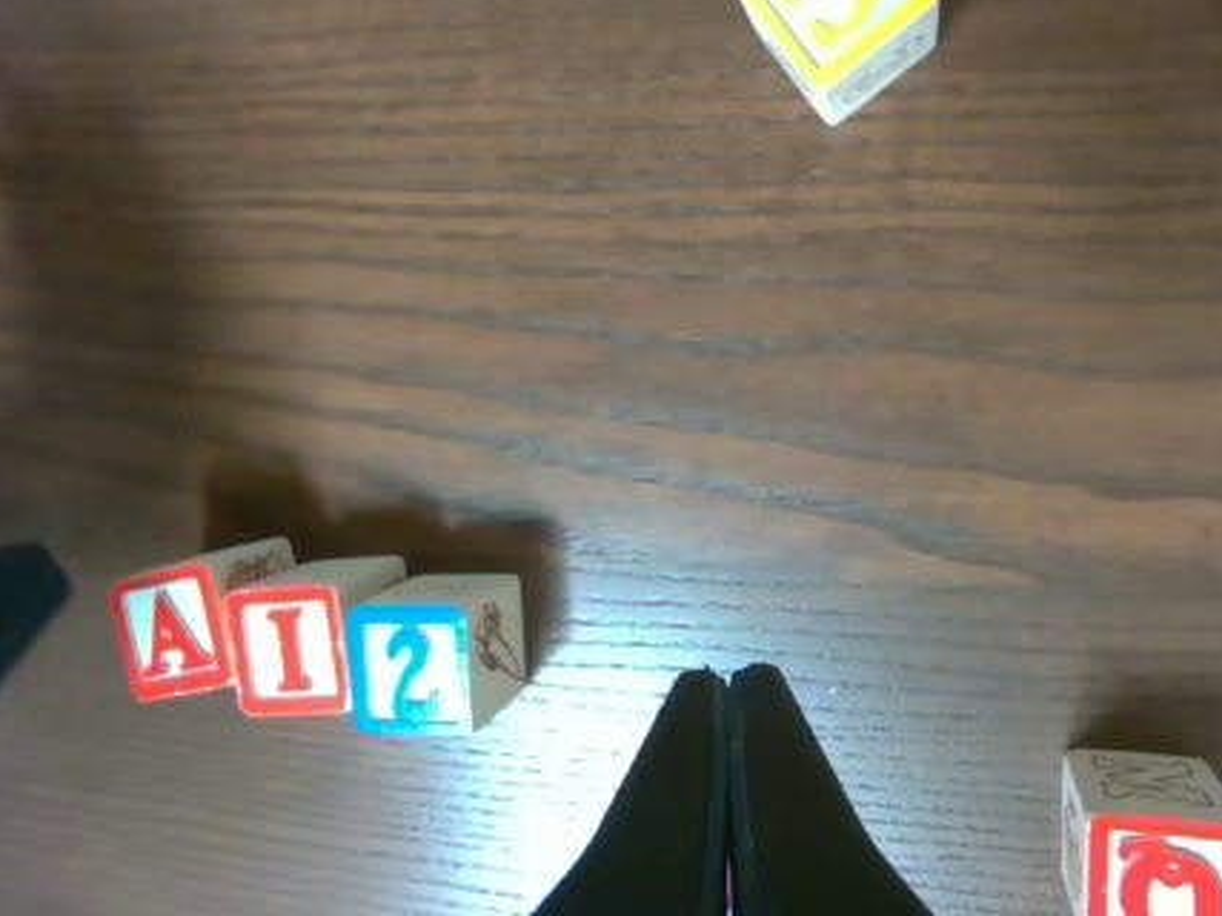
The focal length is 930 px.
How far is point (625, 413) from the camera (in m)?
0.225
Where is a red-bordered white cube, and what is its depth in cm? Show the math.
Location: (167, 599)
Edge pixels: (196, 559), (227, 684)
Size in pixels = sqrt((227 - 196)**2 + (684 - 559)**2) = 129 px
Actual size ~ 3.1 cm
Depth = focal length * actual size / size in pixels = 930 * 3.1 / 129 = 22.3 cm
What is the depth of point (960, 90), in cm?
20.6
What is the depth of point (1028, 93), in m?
0.203
